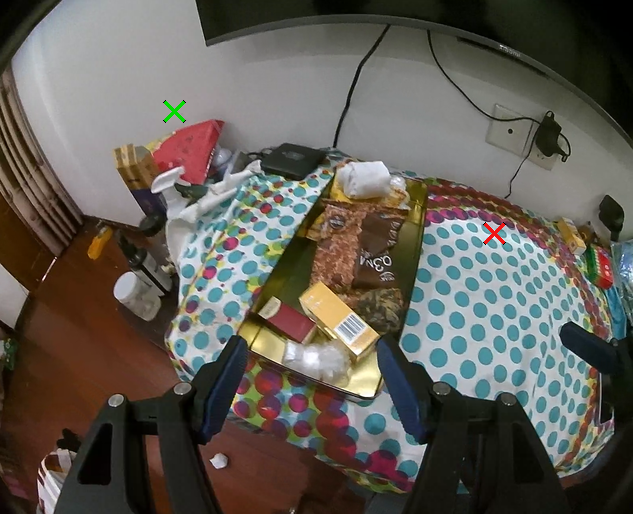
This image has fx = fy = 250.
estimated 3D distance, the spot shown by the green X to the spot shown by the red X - 82.8 cm
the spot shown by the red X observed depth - 36.3 cm
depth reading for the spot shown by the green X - 51.9 cm
